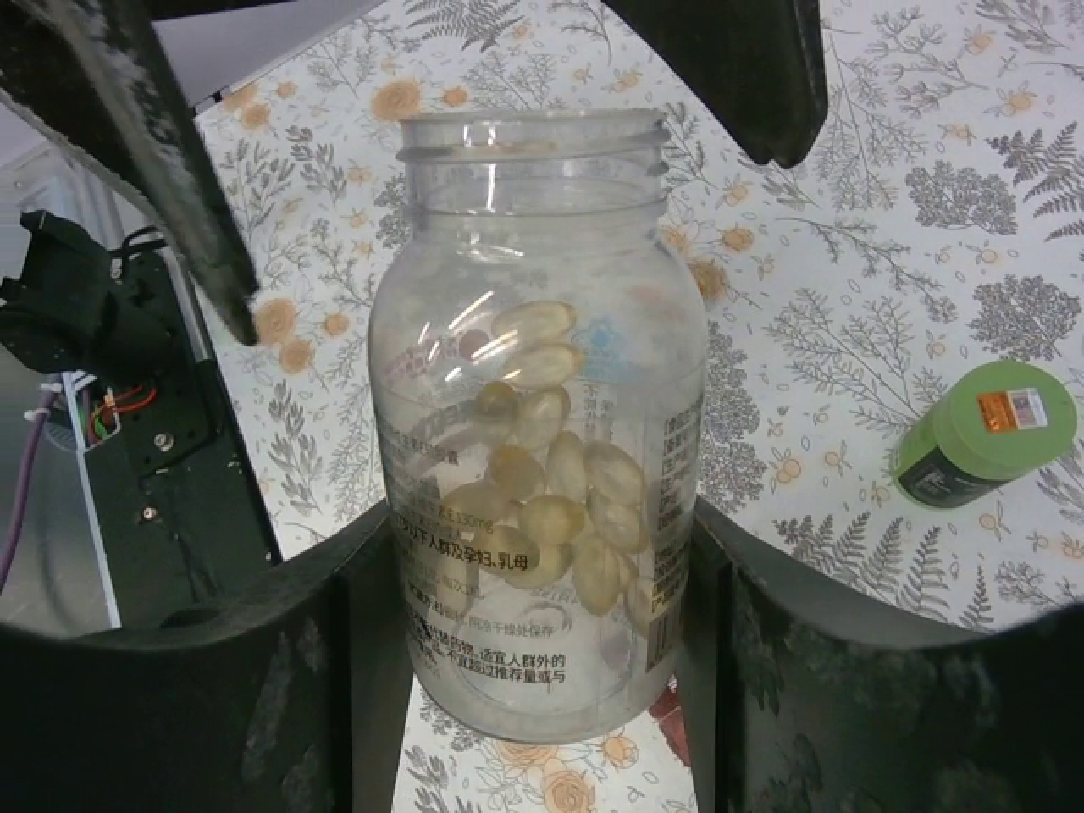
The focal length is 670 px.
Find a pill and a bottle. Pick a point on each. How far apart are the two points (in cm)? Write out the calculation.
Pill: at (547, 365), depth ≈ 7.9 cm
Bottle: at (539, 326), depth ≈ 7.9 cm
Gap across the image ≈ 0.5 cm
Depth gap = 7.9 − 7.9 = 0.0 cm
Total distance = √(gap across the image² + depth gap²) = √(0.5² + 0.0²) = 0.5 cm
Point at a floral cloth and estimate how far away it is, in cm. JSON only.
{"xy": [864, 275], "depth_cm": 43.2}
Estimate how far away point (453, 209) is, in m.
0.08
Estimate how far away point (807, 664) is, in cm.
6.3
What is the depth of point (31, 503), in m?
0.52
